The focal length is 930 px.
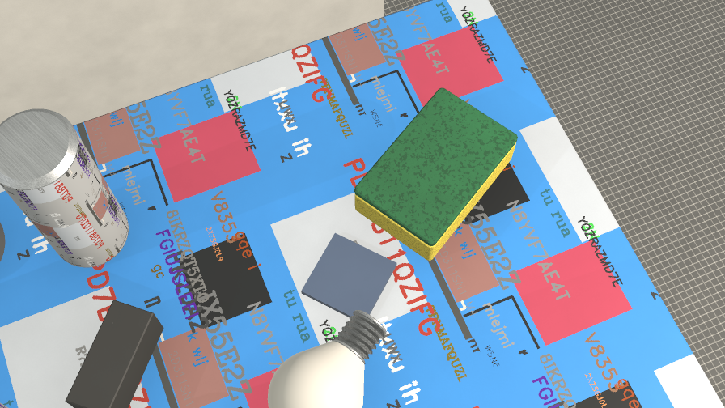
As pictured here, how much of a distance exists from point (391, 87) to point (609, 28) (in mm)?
1123

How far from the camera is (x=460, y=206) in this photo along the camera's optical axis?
2.058ft

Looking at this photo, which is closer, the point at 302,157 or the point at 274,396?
the point at 274,396

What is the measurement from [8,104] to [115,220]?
1.399ft

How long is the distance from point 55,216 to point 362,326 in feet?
0.657

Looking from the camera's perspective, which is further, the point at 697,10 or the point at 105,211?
the point at 697,10

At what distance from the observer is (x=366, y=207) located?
642 millimetres

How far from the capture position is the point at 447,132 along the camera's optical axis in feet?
2.135

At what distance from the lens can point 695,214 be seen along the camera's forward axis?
5.109 feet

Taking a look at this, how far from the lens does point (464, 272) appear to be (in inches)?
25.33

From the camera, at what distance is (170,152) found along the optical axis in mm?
683

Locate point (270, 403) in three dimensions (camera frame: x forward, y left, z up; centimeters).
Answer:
(56.5, 5.6, -12.2)

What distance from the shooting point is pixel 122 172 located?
26.65 inches

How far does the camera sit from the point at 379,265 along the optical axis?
0.641 m

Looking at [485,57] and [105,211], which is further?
[485,57]

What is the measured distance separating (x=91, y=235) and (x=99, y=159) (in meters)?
0.097

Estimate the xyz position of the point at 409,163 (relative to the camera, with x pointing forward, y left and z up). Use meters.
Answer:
(0.641, -0.033, 0.028)
